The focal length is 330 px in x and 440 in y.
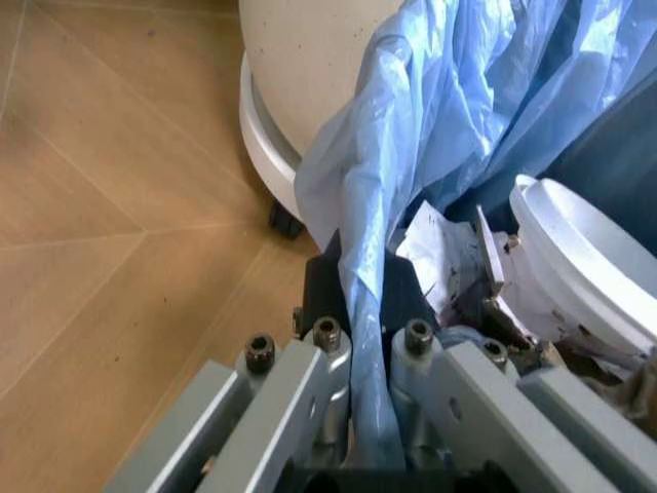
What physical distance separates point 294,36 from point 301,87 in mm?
39

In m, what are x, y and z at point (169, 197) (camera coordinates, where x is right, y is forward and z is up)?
(-0.231, 0.496, 0.056)

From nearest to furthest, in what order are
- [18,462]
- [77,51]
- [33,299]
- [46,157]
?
[18,462]
[33,299]
[46,157]
[77,51]

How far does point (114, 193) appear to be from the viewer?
1.565 ft

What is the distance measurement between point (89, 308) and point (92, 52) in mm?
358

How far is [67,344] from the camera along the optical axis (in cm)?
39.2

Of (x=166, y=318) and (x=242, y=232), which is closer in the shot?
(x=166, y=318)

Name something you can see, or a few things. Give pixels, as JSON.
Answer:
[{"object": "blue bag", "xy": [431, 113]}]

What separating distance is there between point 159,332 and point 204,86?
343 millimetres

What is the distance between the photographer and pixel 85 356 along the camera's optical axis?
1.286ft

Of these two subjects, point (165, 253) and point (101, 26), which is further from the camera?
point (101, 26)

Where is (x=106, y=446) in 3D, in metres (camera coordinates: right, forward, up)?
(-0.244, 0.368, -0.166)

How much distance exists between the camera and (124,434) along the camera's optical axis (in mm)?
376

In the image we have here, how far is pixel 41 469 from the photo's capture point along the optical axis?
34.7 centimetres

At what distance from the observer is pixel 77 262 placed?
1.405 feet

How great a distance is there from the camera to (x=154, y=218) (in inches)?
18.81

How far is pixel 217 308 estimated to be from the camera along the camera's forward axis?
0.454 metres

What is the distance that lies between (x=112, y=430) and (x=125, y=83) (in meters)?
0.417
